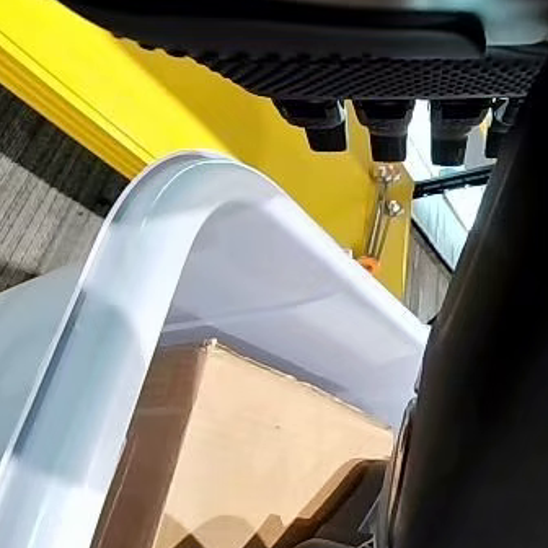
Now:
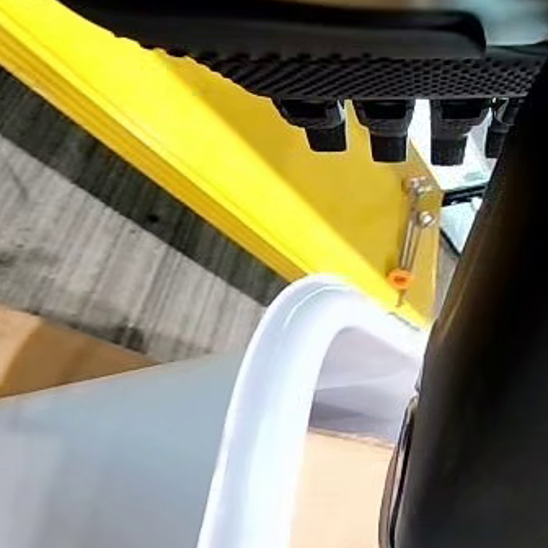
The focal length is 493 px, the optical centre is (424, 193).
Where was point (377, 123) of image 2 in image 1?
on the gripper
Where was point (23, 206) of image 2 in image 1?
out of view
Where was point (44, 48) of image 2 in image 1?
out of view
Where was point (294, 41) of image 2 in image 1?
on the gripper
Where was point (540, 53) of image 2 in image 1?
on the gripper
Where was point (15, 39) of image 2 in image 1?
out of view
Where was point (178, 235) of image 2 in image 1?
hidden
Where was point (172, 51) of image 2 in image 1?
on the gripper
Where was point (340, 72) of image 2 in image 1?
on the gripper
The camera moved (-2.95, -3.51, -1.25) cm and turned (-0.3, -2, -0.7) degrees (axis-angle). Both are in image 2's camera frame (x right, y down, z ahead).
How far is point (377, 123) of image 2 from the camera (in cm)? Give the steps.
In image 1: it moves with the camera, so can't triangulate
Estimated depth: about 15.8 cm
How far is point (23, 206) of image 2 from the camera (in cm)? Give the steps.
In image 1: out of view, so can't triangulate
Estimated depth: about 56.4 cm
